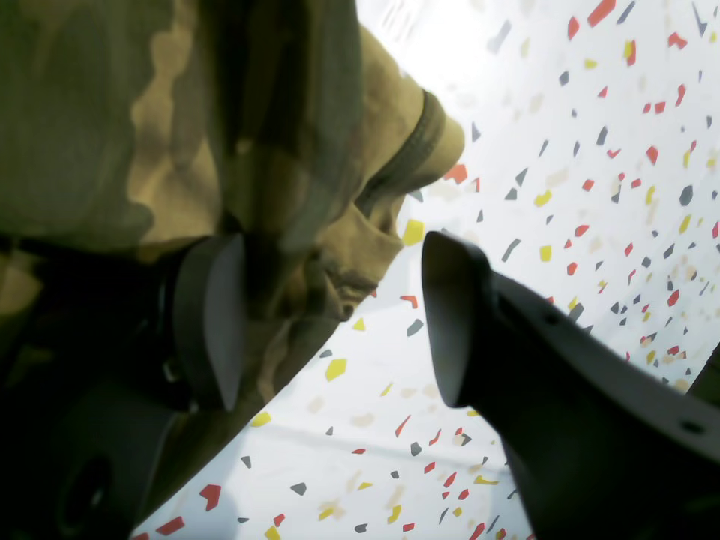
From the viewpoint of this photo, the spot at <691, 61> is 0.25 m away.
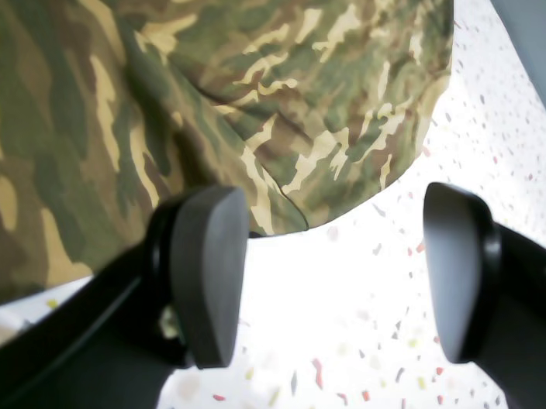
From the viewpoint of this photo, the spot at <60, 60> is 0.23 m away.
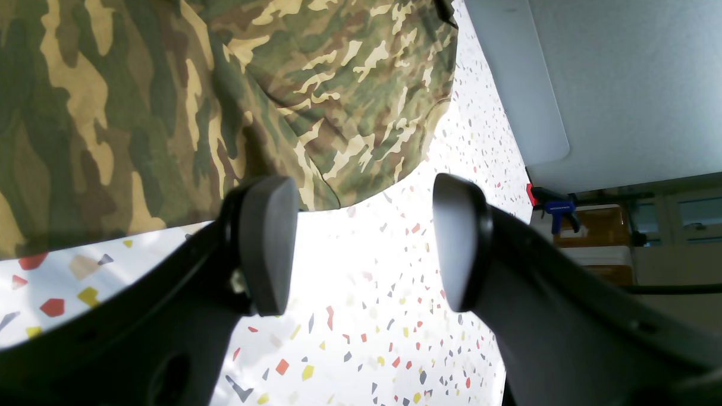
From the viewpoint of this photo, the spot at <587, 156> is 0.70 m away.
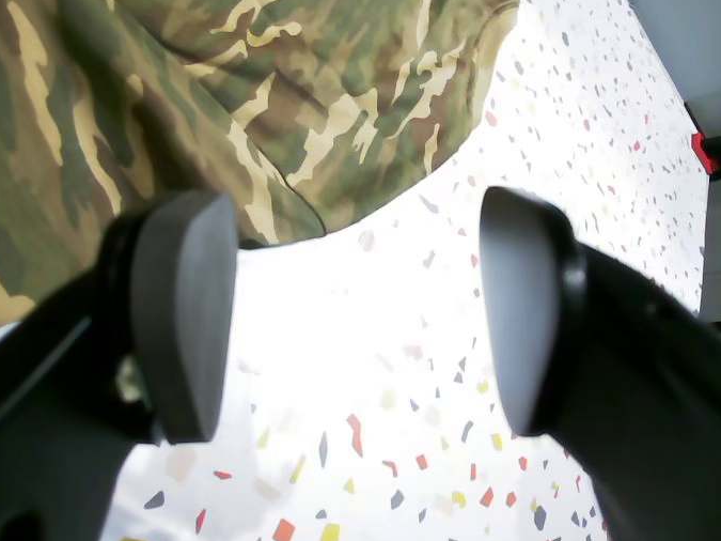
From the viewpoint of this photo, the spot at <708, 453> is 0.06 m away.
